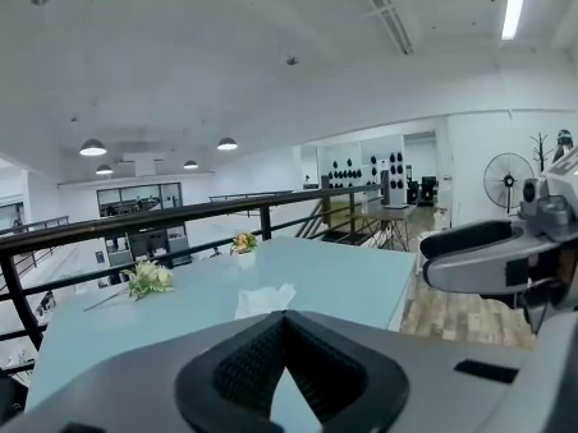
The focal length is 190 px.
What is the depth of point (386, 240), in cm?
289.6
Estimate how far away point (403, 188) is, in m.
4.45
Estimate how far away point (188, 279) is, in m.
0.66
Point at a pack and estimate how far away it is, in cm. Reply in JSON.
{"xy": [264, 299], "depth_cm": 42.7}
